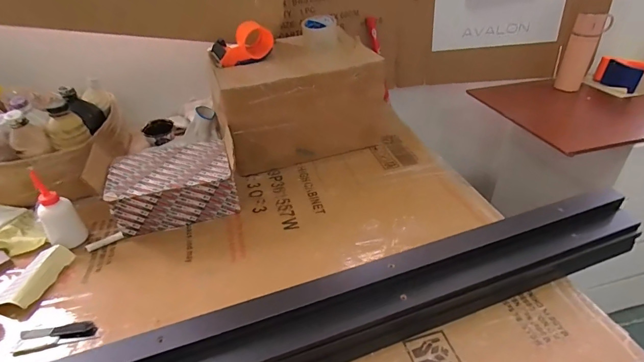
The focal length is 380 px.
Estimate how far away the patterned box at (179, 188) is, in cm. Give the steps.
Opposite edges: (102, 197), (229, 166)
Physical size ≈ 27.3 cm
Size in the image = √((229 - 102)² + (197 - 166)²) = 131 px
Distance from the camera = focal length · physical size / size in the image = 380 · 27.3 / 131 = 79.2 cm
